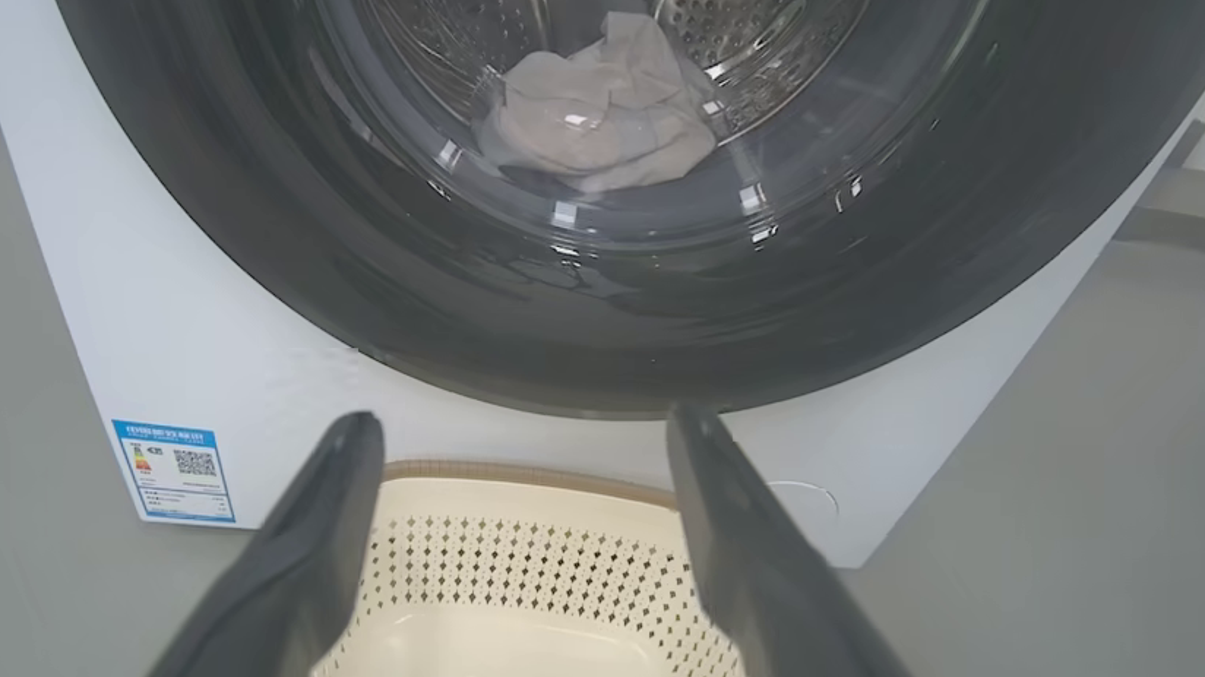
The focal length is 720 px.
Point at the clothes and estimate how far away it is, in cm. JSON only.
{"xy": [603, 117], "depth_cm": 38.2}
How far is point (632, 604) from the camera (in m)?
0.507
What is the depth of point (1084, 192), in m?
0.308
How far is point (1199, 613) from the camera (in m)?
0.590
